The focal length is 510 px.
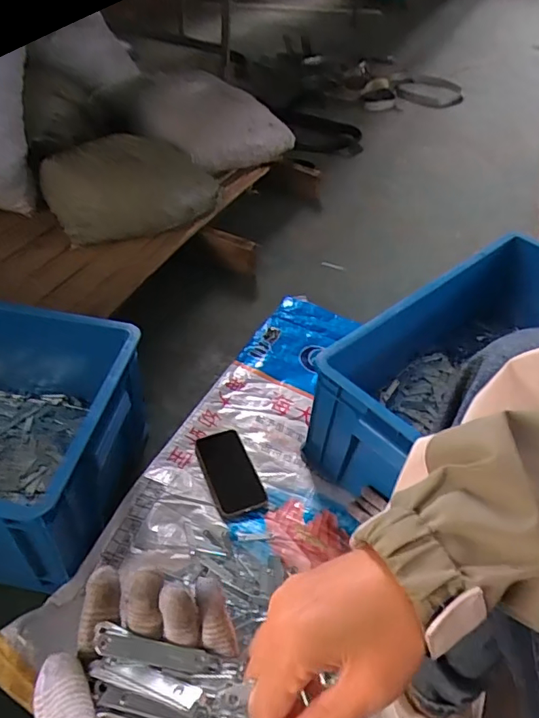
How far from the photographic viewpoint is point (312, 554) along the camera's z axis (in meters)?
0.707

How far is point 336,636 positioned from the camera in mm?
210

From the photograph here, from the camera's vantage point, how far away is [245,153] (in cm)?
133.0

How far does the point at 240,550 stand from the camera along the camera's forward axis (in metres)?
0.704

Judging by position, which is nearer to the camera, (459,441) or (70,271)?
(459,441)

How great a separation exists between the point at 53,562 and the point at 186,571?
0.168 meters

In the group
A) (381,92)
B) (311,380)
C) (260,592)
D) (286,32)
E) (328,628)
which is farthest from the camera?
(286,32)

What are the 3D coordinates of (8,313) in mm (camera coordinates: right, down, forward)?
(-376, -66, 730)

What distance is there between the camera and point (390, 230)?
146.7 centimetres

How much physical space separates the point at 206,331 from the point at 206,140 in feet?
1.677

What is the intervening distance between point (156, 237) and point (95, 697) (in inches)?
37.77

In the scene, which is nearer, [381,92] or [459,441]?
[459,441]

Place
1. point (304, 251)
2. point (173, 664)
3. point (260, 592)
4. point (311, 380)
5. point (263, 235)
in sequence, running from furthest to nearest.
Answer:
point (263, 235) > point (304, 251) > point (311, 380) > point (260, 592) > point (173, 664)

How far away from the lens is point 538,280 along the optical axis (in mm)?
992

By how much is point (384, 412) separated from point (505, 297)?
1.730 feet

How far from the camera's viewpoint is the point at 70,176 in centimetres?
105.6

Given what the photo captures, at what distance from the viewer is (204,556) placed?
0.695 m

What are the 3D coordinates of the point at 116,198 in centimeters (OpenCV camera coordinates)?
(-30.9, -32.4, 102.1)

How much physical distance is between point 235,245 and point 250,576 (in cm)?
71.9

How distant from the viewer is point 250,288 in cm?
115.6

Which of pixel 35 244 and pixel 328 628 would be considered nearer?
pixel 328 628

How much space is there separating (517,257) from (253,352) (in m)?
0.546

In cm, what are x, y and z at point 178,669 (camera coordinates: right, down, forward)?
(-4.3, 14.9, 24.3)
